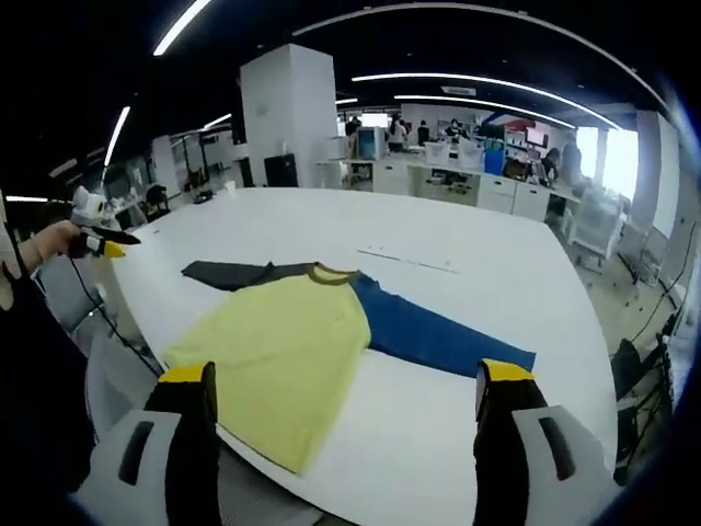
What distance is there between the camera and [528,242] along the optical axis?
25.63 inches

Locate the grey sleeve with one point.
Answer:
(236, 274)

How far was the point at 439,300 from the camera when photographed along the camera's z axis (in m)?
0.463

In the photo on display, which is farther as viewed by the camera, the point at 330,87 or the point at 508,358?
the point at 330,87

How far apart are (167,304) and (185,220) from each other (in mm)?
872

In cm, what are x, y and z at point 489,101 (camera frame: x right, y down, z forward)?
(371.2, -422.0, 402.5)

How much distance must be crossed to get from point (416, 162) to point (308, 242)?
6.536ft

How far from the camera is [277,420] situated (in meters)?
0.266

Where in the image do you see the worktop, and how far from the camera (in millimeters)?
(471,241), 676 millimeters

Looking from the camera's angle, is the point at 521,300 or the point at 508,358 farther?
the point at 521,300

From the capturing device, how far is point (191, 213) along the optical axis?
1267 mm

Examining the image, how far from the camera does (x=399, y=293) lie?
1.635 ft

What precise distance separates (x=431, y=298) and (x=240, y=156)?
405.8cm

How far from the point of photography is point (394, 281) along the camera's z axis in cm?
53.5

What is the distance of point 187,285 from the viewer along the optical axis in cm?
57.0

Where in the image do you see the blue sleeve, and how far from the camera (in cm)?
(438,334), 38.4 cm

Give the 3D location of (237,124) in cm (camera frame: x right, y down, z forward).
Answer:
(-174.1, -224.6, 293.8)

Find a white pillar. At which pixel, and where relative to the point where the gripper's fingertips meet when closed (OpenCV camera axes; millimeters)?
(287, 115), offset (-767, -1989, 2379)

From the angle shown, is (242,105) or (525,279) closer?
(525,279)

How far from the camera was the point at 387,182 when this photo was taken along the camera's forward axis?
240.1 centimetres

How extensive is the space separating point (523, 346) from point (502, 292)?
0.170 m
